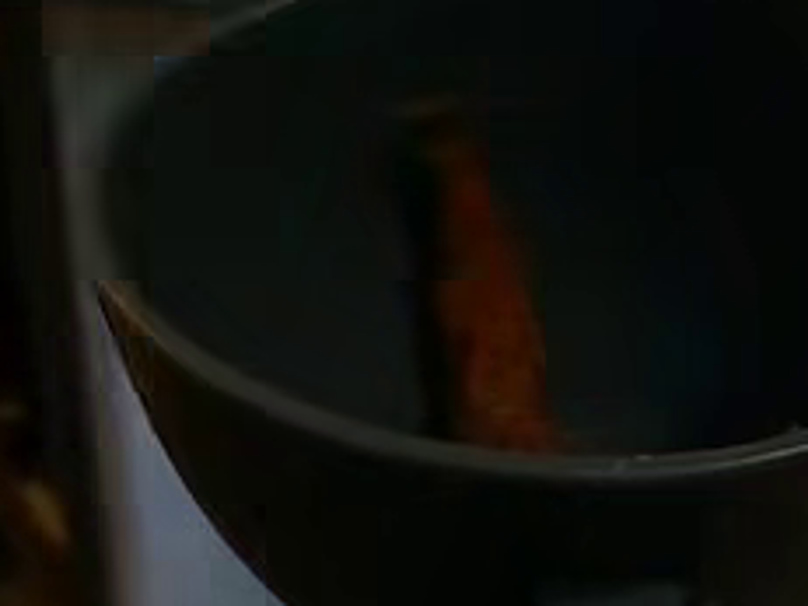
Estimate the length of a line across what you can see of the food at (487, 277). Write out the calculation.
Physical size ≈ 1.0 cm
Opposite edges: (429, 288), (522, 272)
Apparent size = √((522 − 429)² + (288 − 272)²) = 94 px
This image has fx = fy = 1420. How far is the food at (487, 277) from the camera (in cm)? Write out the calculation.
Depth = focal length × physical size / apparent size = 1420 × 1.0 / 94 = 15.1 cm
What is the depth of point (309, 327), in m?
0.17
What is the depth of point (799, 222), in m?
0.17
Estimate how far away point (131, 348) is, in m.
0.12
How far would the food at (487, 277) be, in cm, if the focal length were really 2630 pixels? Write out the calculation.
Depth = focal length × physical size / apparent size = 2630 × 1.0 / 94 = 28.0 cm
